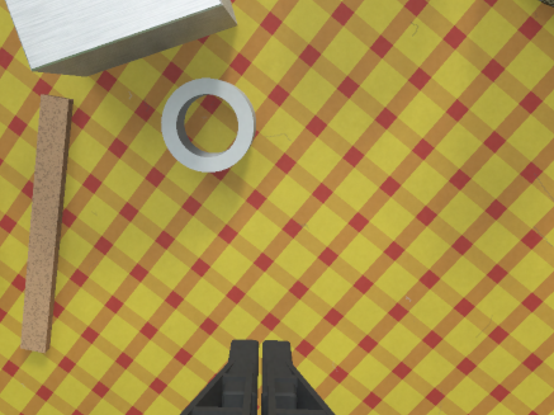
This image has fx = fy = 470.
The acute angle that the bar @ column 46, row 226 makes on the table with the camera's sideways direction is 79 degrees.
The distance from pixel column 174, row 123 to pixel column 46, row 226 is 100 mm.
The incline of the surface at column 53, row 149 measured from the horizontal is 0 degrees.
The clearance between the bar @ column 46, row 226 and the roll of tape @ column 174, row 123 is 55 mm.
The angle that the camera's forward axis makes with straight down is 13 degrees.
